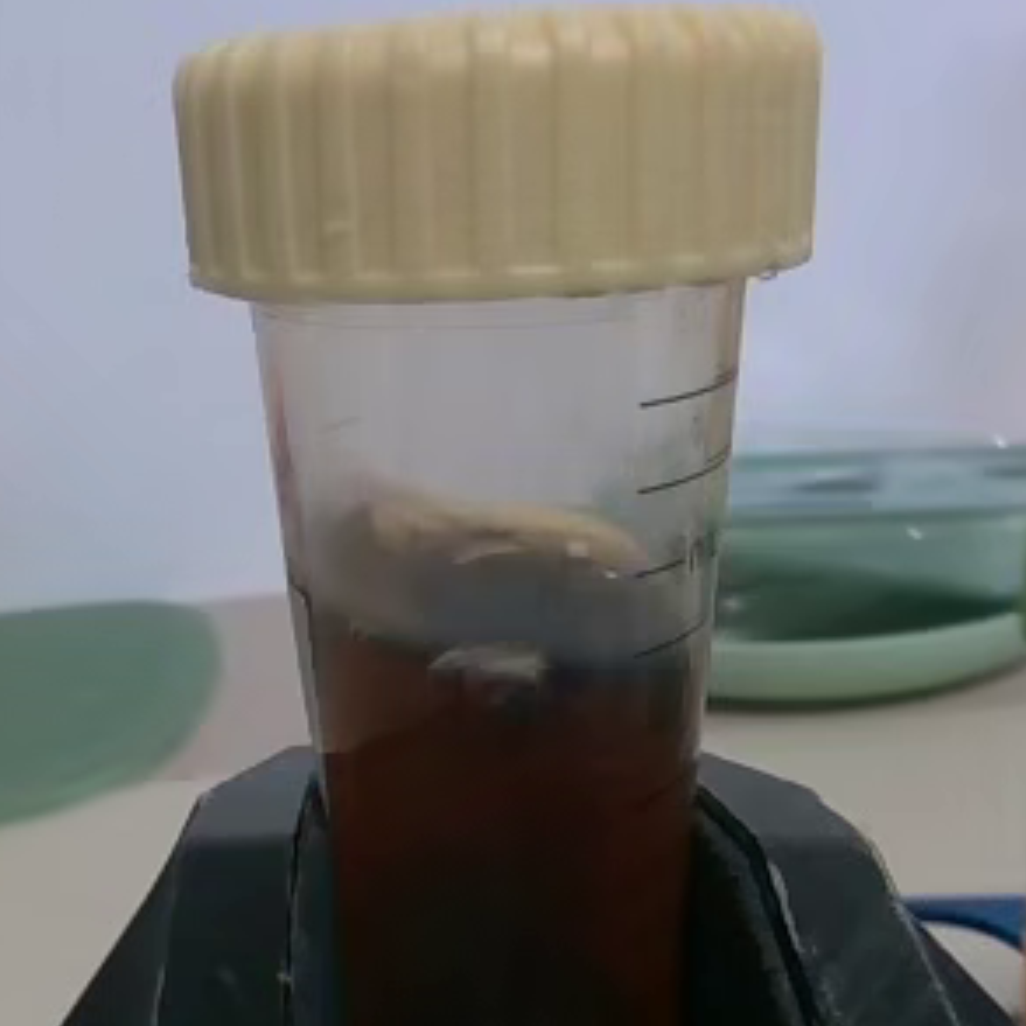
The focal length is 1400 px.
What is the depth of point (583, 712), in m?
0.07
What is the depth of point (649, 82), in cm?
6.2
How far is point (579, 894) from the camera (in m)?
0.08
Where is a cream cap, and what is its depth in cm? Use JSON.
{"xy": [534, 152], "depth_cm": 6.2}
